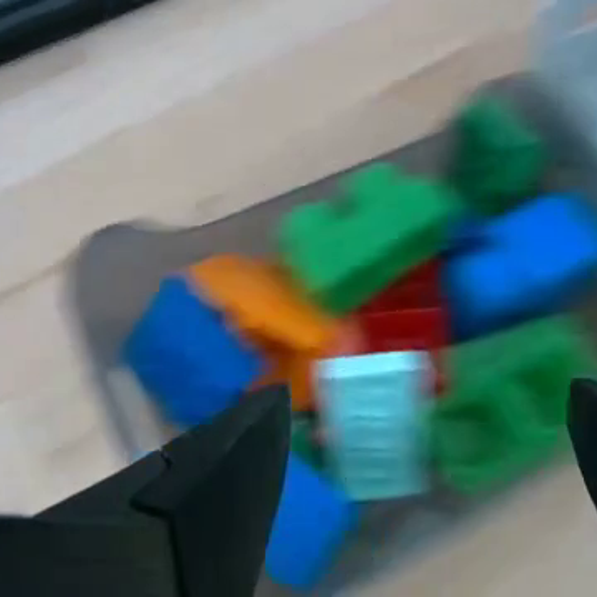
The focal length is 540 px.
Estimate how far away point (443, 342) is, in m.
0.208
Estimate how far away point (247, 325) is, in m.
0.202
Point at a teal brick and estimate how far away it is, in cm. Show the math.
Position in the image: (375, 422)
Opposite edges: (372, 352), (384, 497)
Apparent size = sqrt((384 - 372)^2 + (497 - 352)^2) = 145 px
True size ≈ 5.3 cm
Distance from the camera = focal length * true size / apparent size = 540 * 5.3 / 145 = 19.7 cm
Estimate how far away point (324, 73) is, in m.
0.298
